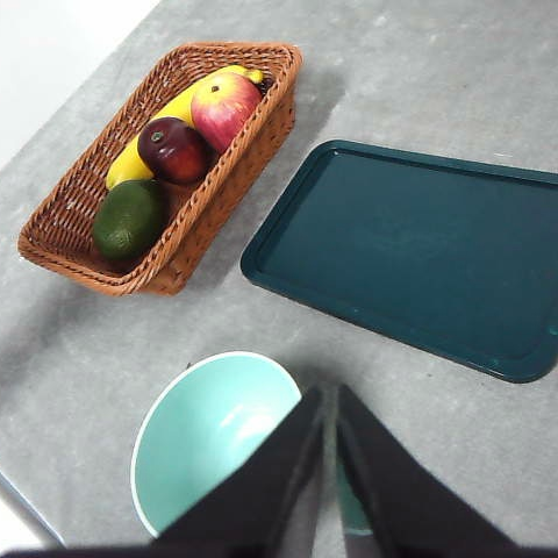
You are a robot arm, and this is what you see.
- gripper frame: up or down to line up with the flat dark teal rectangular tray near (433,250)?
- Down.
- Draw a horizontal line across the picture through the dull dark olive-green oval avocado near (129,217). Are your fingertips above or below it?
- Below.
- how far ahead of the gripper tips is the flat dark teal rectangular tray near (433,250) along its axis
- Approx. 0.275 m.
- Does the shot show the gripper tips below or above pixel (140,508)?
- Above.
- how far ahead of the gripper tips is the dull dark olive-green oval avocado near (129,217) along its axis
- Approx. 0.355 m.
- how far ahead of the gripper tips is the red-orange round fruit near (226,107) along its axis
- Approx. 0.402 m.
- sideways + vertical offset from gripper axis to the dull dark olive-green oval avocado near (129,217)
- Left by 0.177 m; down by 0.049 m.
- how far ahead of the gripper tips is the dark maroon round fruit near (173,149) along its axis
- Approx. 0.398 m.
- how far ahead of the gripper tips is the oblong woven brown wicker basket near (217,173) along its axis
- Approx. 0.341 m.
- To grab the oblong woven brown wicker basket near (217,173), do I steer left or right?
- Left.
